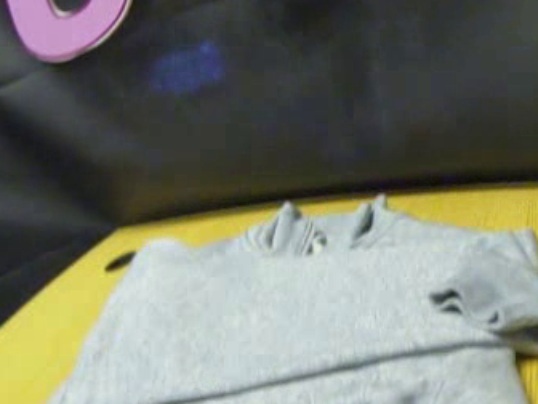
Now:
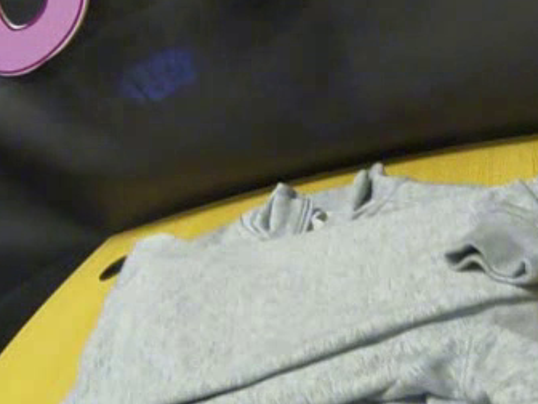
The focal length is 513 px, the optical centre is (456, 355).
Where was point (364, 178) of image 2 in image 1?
[367, 209]
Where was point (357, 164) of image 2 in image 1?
[363, 192]
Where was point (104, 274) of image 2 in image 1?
[111, 266]
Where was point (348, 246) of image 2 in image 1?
[342, 273]
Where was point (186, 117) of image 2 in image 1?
[208, 125]
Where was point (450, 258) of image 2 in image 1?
[433, 299]
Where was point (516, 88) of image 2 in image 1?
[524, 135]
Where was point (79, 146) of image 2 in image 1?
[101, 138]
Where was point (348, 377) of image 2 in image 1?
[326, 397]
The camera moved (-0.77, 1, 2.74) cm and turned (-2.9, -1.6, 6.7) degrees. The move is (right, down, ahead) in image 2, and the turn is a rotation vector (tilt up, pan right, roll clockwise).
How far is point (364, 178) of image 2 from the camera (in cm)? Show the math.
In image 1: (367, 209)
Lens distortion: too large to triangulate
Depth by eye ~ 44.8 cm
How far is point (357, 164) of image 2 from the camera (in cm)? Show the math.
In image 1: (363, 192)
Lens distortion: too large to triangulate
Depth by eye ~ 55.1 cm
